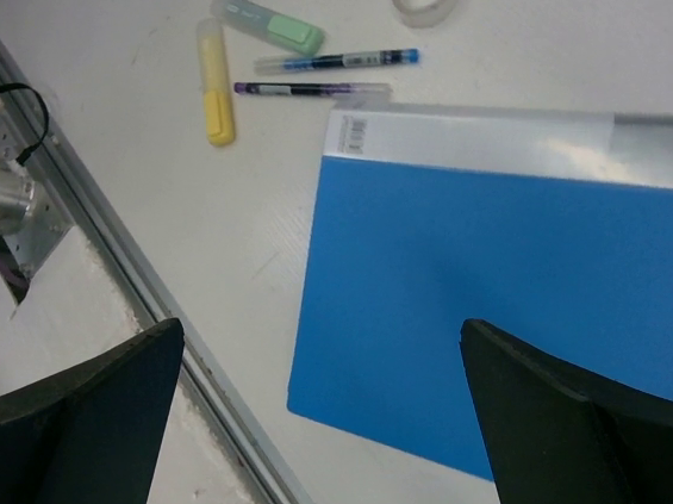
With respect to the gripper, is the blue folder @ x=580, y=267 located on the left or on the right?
right

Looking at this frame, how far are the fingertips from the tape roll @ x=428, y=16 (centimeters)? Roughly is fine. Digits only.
28

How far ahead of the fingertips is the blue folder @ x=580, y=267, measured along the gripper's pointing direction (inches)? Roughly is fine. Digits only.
4

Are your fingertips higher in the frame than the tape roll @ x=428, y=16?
no

